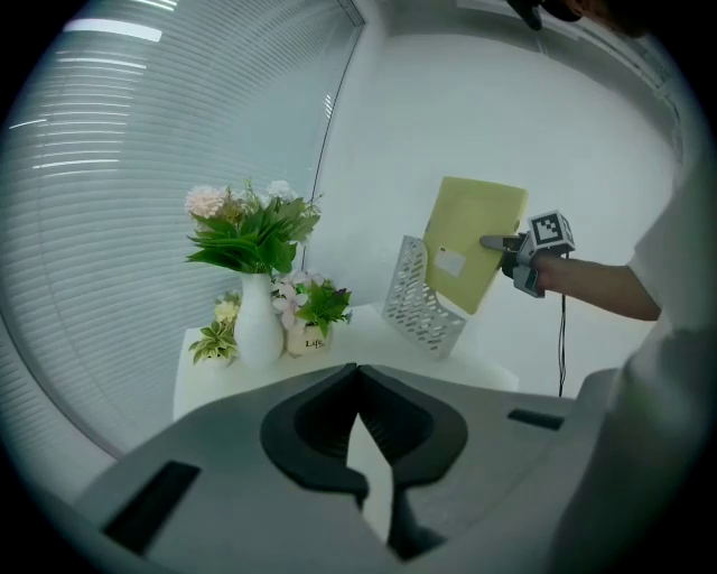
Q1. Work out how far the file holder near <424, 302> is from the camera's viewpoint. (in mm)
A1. 488 mm.

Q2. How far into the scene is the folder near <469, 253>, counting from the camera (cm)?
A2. 37.8 cm or so.

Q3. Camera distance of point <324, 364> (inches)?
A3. That's 14.0 in.

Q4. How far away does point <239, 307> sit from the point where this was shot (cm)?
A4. 35.1 cm, roughly.

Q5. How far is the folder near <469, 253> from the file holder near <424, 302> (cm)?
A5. Estimated: 19.0 cm.

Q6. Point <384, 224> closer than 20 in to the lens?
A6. No.

